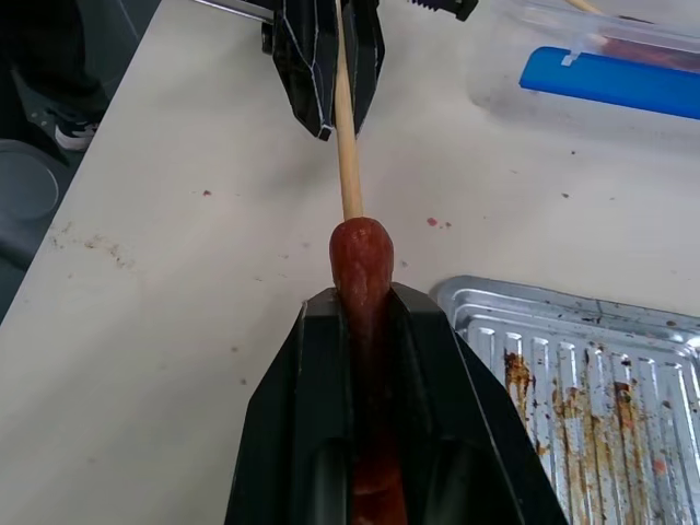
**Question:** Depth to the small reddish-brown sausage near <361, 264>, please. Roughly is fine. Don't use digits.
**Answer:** eighty-six millimetres

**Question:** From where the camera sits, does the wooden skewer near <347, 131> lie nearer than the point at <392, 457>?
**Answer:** no

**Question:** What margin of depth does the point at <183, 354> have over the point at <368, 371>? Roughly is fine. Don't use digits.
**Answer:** eighty-four millimetres

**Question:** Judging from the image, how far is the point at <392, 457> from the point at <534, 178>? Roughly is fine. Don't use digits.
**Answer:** one hundred eighty-six millimetres

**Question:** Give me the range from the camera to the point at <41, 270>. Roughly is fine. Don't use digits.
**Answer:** one hundred seventy-nine millimetres

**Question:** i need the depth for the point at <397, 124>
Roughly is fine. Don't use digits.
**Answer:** two hundred thirty-two millimetres

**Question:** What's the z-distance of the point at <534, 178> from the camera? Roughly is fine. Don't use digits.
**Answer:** two hundred twenty-two millimetres

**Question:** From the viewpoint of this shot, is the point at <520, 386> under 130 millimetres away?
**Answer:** no

